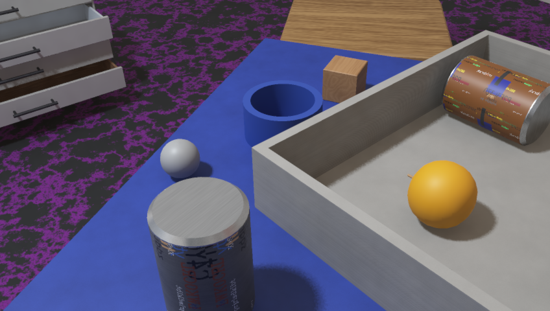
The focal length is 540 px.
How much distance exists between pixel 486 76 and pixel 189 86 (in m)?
1.649

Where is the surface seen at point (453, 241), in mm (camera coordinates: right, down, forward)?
(167, 80, 501)

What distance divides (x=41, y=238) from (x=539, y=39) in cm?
221.6

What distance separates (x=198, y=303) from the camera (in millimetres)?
395

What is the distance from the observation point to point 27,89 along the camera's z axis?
194.3 cm

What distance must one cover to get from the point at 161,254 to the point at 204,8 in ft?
8.532

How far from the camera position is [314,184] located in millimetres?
459

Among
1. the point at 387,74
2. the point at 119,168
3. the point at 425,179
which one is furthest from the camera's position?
the point at 119,168

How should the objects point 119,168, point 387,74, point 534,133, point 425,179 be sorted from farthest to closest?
1. point 119,168
2. point 387,74
3. point 534,133
4. point 425,179

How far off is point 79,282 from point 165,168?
0.149 meters

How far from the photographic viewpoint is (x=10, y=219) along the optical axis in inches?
60.27

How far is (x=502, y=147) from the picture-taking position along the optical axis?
62.0 cm

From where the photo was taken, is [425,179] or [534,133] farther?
[534,133]

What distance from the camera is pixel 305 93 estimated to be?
65.2 centimetres

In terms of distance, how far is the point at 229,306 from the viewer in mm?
406

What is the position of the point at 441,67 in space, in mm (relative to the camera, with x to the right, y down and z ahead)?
(203, -108, 654)

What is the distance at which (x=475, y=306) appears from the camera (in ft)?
1.181

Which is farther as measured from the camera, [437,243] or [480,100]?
[480,100]

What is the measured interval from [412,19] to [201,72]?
1.025 m

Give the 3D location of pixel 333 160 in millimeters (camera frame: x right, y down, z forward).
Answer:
(64, 5, 587)

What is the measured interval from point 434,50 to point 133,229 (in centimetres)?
101.4

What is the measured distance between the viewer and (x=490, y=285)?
1.504 ft

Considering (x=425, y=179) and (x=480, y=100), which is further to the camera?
(x=480, y=100)
